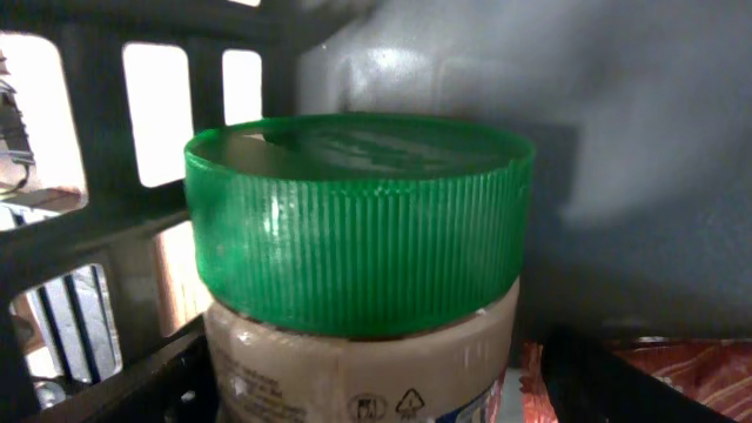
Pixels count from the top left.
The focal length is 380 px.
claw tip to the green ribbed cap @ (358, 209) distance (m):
0.054
